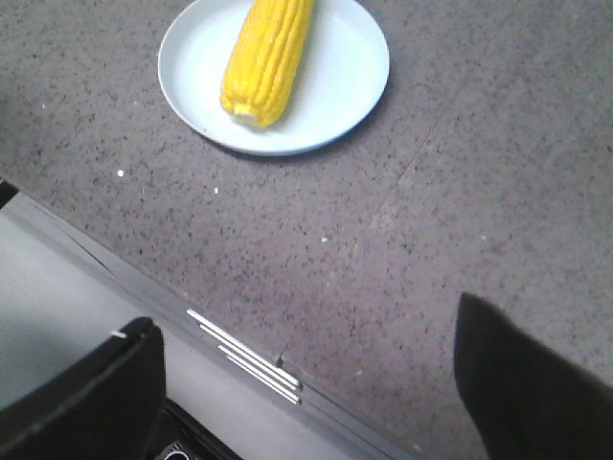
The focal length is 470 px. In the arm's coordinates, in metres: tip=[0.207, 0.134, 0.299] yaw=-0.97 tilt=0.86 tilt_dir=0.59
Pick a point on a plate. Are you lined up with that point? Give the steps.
Plate: pixel (341, 79)
Going straight down, the gripper lands at: (314, 425)
Gap right in the image ~ 0.029 m
Gap up in the image ~ 0.262 m
Image right, in the arm's axes = (cos(yaw), sin(yaw)) = (cos(-0.97), sin(-0.97)) = (0.565, -0.825)
Image up, in the arm's axes = (-sin(yaw), cos(yaw)) = (0.825, 0.565)
Move = gap right * image right + gap up * image up = 0.029 * (0.565, -0.825) + 0.262 * (0.825, 0.565) = (0.233, 0.124) m
Goal = tip + move = (0.207, 0.134) + (0.233, 0.124) = (0.440, 0.258) m
Distance to move = sqrt(0.233**2 + 0.124**2) = 0.264 m
Lined up (within 0.02 m)? 0.264 >= 0.02, so no
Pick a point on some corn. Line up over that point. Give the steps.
Corn: pixel (266, 53)
Going straight down, the gripper lands at: (314, 425)
Gap right in the image ~ -0.028 m
Gap up in the image ~ 0.244 m
Image right, in the arm's axes = (cos(yaw), sin(yaw)) = (cos(-0.97), sin(-0.97)) = (0.565, -0.825)
Image up, in the arm's axes = (-sin(yaw), cos(yaw)) = (0.825, 0.565)
Move = gap right * image right + gap up * image up = -0.028 * (0.565, -0.825) + 0.244 * (0.825, 0.565) = (0.185, 0.161) m
Goal = tip + move = (0.207, 0.134) + (0.185, 0.161) = (0.392, 0.295) m
Distance to move = sqrt(0.185**2 + 0.161**2) = 0.245 m
Lined up to begin with (within 0.02 m)? 0.245 >= 0.02, so no
